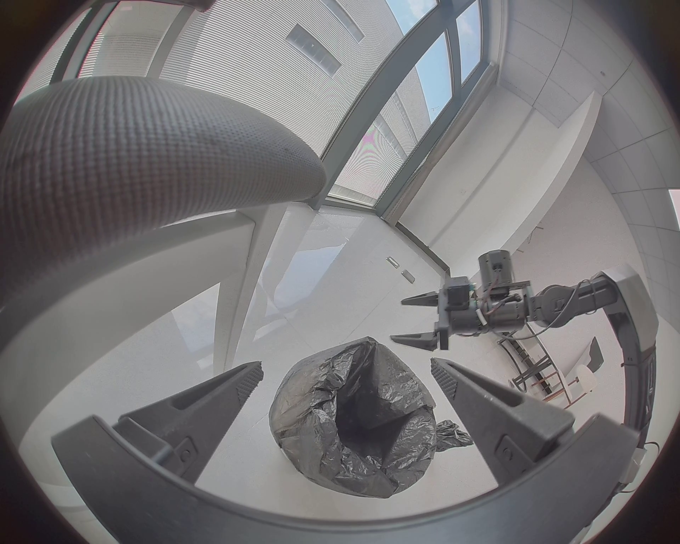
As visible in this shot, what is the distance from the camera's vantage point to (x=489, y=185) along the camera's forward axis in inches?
75.93

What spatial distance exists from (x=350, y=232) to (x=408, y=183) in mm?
1548

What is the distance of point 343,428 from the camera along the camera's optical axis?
0.843 feet

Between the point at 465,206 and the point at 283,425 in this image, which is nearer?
the point at 283,425

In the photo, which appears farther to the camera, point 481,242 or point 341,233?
point 481,242

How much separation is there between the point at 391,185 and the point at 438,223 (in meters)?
0.895

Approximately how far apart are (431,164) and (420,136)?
39.9 centimetres

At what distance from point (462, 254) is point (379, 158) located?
1794 millimetres

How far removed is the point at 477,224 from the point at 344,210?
1951mm

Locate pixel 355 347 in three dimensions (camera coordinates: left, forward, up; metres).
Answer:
(-0.024, 0.276, -0.118)

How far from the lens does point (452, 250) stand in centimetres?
246.0

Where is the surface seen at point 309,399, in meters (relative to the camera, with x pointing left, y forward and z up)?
(0.036, 0.184, -0.146)

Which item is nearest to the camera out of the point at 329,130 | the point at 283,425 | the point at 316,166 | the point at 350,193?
the point at 316,166

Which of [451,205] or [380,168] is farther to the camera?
[451,205]

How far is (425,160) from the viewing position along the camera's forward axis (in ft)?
6.787

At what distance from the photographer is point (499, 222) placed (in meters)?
1.694

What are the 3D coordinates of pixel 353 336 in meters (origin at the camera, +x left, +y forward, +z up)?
(-0.050, 0.641, -0.229)

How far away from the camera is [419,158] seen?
208.8 centimetres

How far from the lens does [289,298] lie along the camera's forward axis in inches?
23.72

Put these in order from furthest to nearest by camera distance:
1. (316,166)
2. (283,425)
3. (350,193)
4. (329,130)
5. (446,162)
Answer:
1. (446,162)
2. (350,193)
3. (329,130)
4. (283,425)
5. (316,166)

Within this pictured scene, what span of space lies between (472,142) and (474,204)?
0.905 metres

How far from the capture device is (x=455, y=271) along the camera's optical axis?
207.5cm

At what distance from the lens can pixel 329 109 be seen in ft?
2.943
